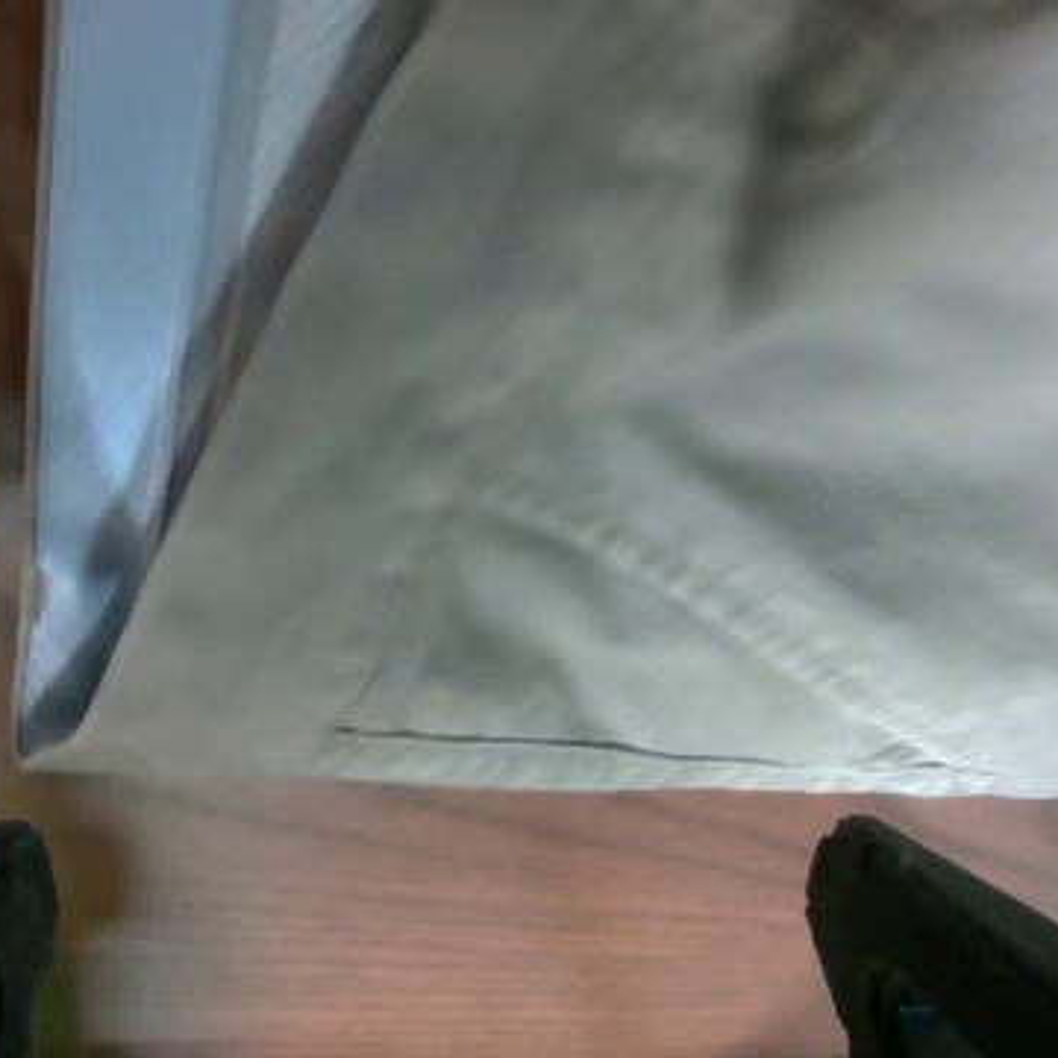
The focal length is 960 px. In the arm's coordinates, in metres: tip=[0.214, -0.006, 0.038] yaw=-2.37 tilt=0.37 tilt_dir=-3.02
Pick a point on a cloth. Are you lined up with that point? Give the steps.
Cloth: pixel (765, 471)
Where the gripper would land: (323, 553)
Error right in the image ≈ 0.069 m
Error up in the image ≈ 0.001 m
Image right, in the arm's axes = (cos(yaw), sin(yaw)) = (cos(-2.37), sin(-2.37)) = (-0.717, -0.697)
Image up, in the arm's axes = (-sin(yaw), cos(yaw)) = (0.697, -0.717)
Move = error right × image right + error up × image up = 0.069 × (-0.717, -0.697) + 0.001 × (0.697, -0.717) = (-0.049, -0.049) m
New position = tip + move = (0.214, -0.006) + (-0.049, -0.049) = (0.165, -0.055) m
Distance to move = √((-0.049)² + (-0.049)²) = 0.069 m
Lined up (within 0.02 m)? 0.069 ≥ 0.02, so no
